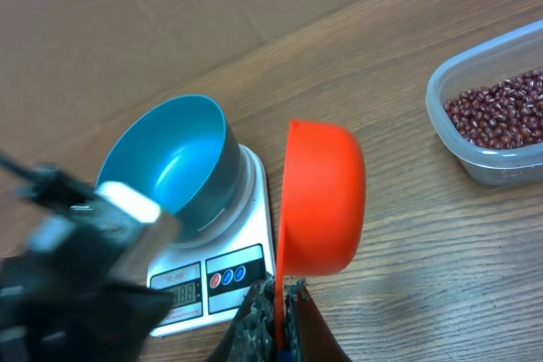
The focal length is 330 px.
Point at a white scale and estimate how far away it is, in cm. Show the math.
Position in the image: (207, 269)
Edge pixels: (162, 335), (267, 196)
Size in the image = √((267 − 162)² + (335 − 196)²) = 174 px
Real size ≈ 17.7 cm
Depth = focal length × real size / size in the image = 330 × 17.7 / 174 = 33.6 cm
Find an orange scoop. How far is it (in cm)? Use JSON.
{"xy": [324, 177], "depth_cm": 10.5}
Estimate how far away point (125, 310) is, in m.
0.18
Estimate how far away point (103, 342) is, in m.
0.16
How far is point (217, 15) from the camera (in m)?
0.52
